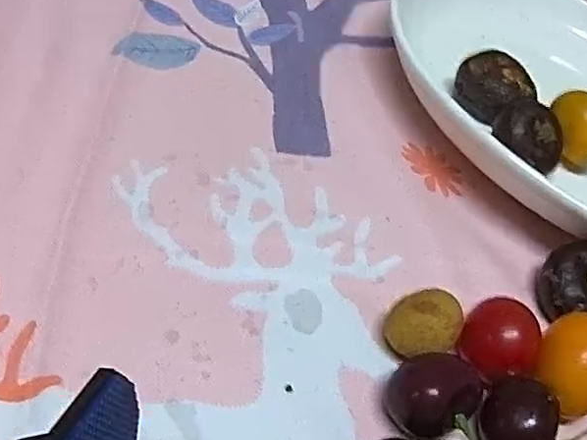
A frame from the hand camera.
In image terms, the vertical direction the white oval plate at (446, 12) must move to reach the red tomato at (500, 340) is down.
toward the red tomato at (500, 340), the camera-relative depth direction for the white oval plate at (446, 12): closer
